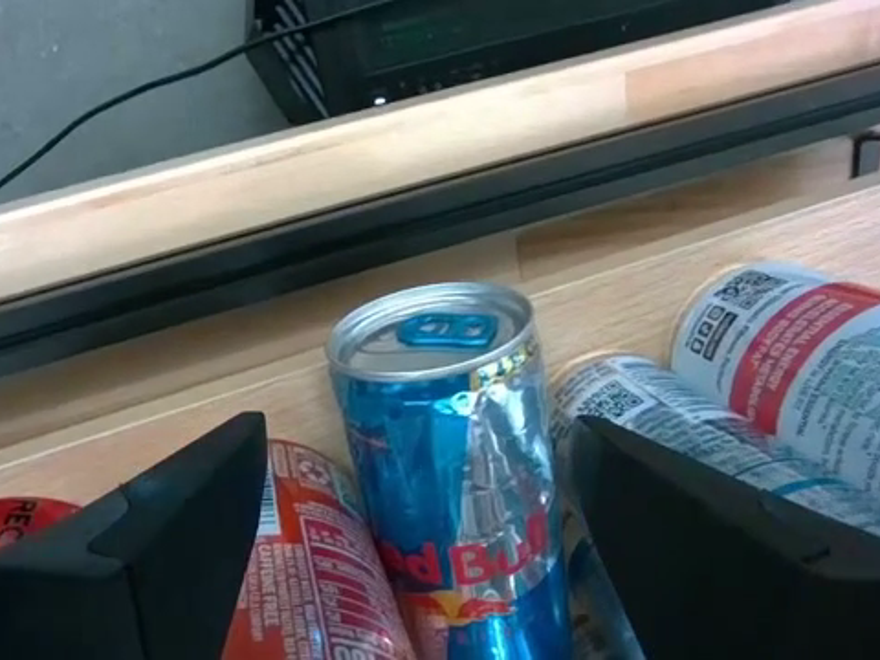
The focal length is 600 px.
If this image were rotated 180 degrees, on which side of the blue beverage can at column 437, row 367 would the red-and-white can at column 807, row 349 be, right or left?
a. right b. left
b
If I'm facing the camera, should I look to my left or right of the red-and-white can at column 807, row 349 to find the blue beverage can at column 437, row 367?
a. left b. right
b
